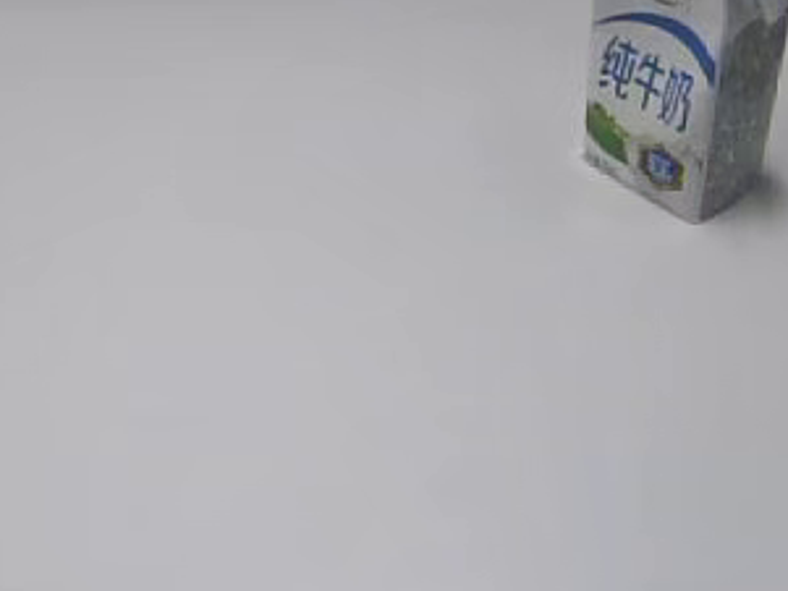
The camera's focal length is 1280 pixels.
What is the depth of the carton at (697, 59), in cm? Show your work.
Physical span: about 6.6 cm
Edge pixels: (592, 44), (779, 71)
Apparent span = sqrt((779 - 592)^2 + (71 - 44)^2) = 189 px
Distance from the camera = focal length * physical span / apparent span = 1280 * 6.6 / 189 = 44.7 cm
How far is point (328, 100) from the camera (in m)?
0.576
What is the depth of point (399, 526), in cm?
41.2
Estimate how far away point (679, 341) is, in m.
0.452
